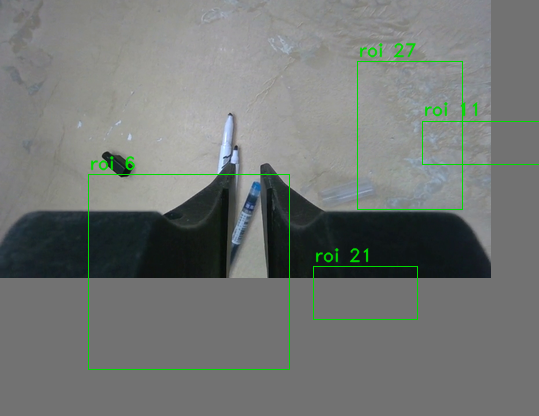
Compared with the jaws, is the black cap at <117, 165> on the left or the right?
left

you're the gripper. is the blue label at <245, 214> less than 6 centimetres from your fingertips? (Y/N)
N

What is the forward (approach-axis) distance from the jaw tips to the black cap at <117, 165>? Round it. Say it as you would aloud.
six centimetres

